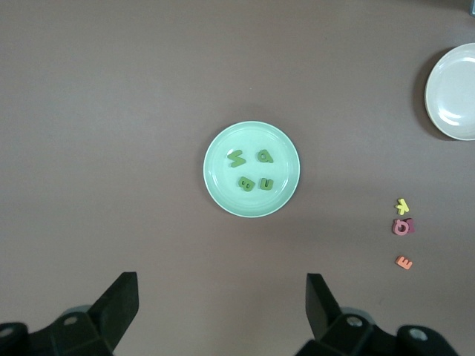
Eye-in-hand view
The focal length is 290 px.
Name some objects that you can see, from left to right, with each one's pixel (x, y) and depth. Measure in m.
- green letter: [234, 156]; 0.606 m
- green letter: [246, 184]; 0.611 m
- mint green plate: [251, 168]; 0.614 m
- green letter: [263, 156]; 0.609 m
- green letter: [265, 184]; 0.613 m
- orange letter: [401, 261]; 0.654 m
- white plate: [450, 96]; 0.614 m

